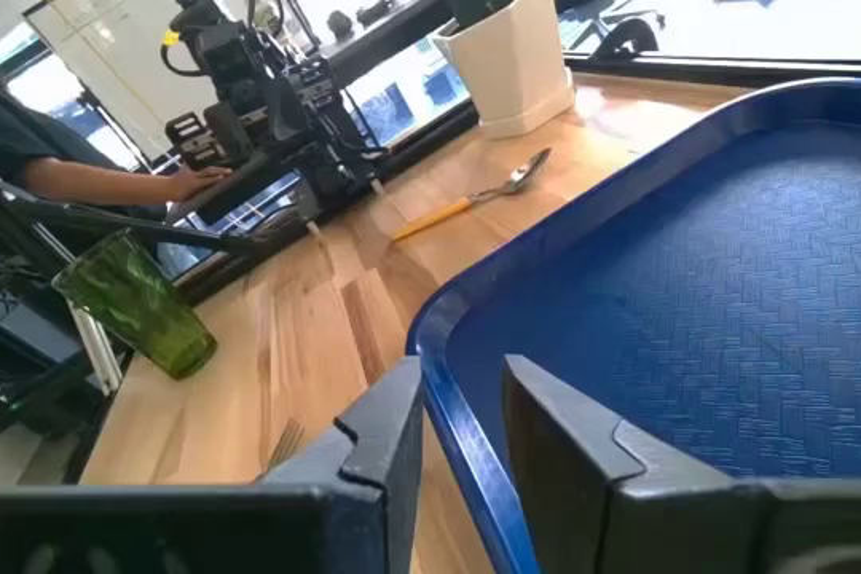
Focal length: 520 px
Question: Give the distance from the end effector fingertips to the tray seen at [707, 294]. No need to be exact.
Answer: around 0.25 metres

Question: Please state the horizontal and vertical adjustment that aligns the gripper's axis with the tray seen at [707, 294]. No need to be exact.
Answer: right 0.16 metres, then down 0.05 metres

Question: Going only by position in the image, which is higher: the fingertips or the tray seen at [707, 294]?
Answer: the tray seen at [707, 294]

